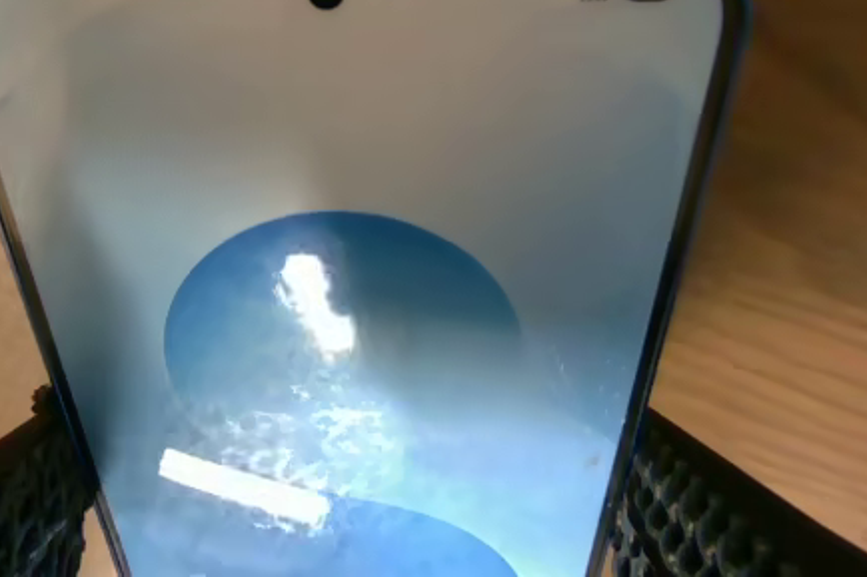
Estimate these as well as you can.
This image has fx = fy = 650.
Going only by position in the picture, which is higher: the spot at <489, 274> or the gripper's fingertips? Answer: the spot at <489, 274>
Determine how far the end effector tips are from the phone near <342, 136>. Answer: ~55 mm
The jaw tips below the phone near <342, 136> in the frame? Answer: yes
